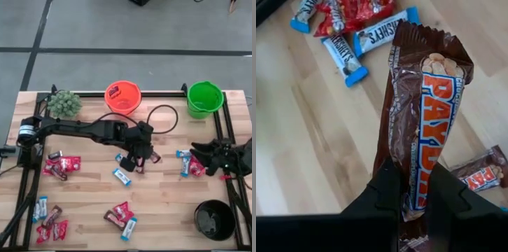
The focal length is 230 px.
<question>Tell me the distance from the viewpoint to the brown candy bar seen at <427, 113>. Give it in inches. Roughly is fine.</question>
<answer>3 in</answer>
<question>Give me the range from the camera to point <444, 69>. Give it in inches. Roughly is fine.</question>
<answer>4 in</answer>
<question>Let me know the depth of point <389, 193>. Give it in inches. Roughly is fine.</question>
<answer>3 in</answer>
